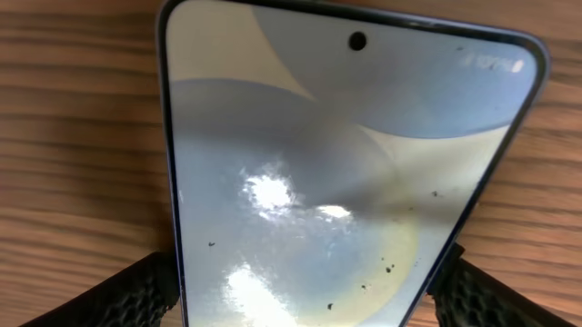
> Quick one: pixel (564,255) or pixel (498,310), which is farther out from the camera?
pixel (564,255)
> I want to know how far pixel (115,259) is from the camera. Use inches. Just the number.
3.9
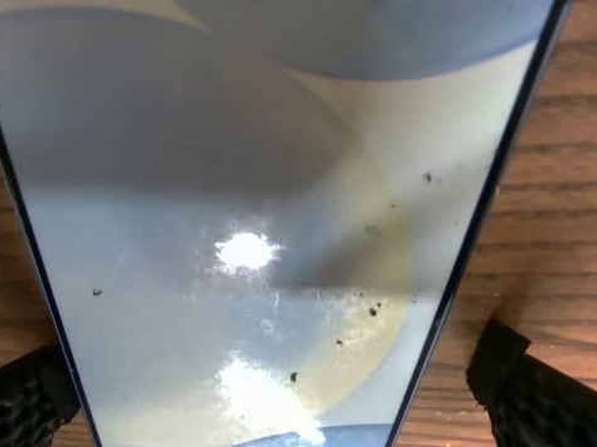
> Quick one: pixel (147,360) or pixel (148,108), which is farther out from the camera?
pixel (147,360)
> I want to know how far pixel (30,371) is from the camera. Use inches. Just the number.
3.1
